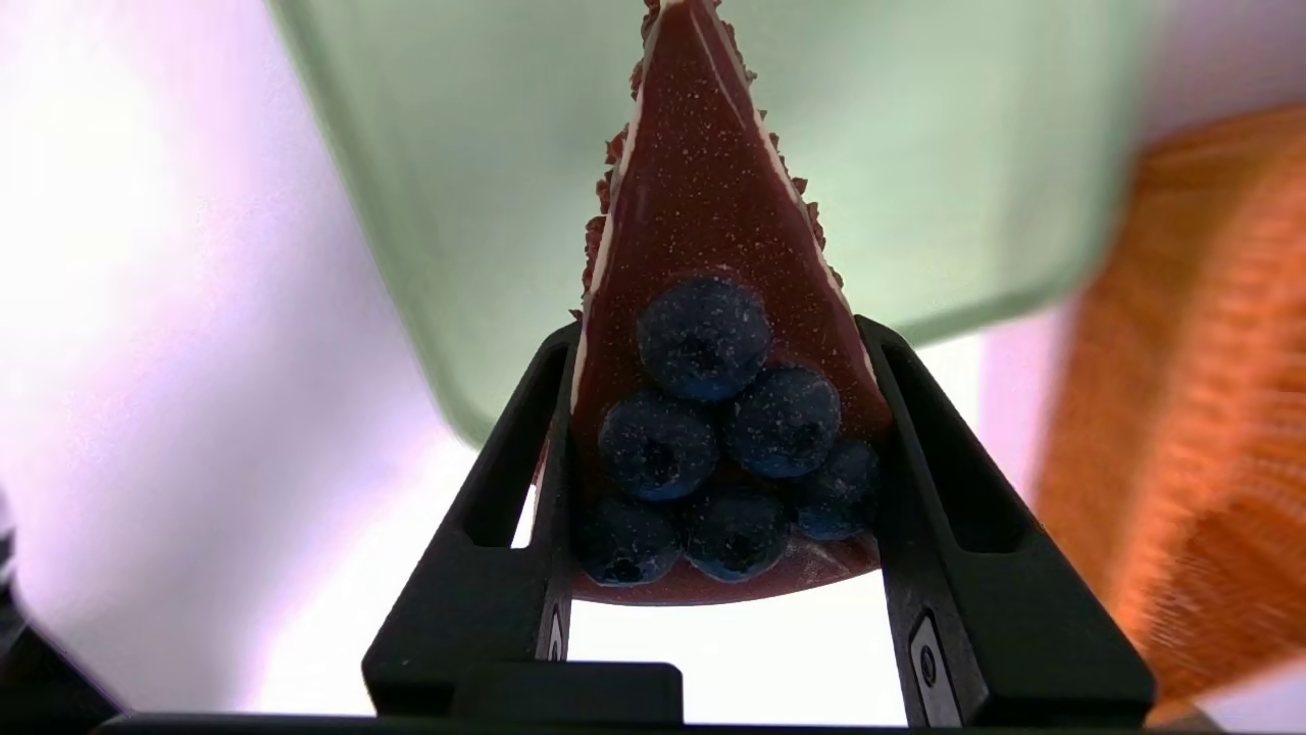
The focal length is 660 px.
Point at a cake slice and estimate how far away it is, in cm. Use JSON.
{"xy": [732, 417], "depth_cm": 9.7}
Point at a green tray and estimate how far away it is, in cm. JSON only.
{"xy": [950, 103], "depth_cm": 24.0}
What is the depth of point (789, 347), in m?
0.100
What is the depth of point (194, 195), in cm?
18.7
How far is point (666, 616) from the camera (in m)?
0.325
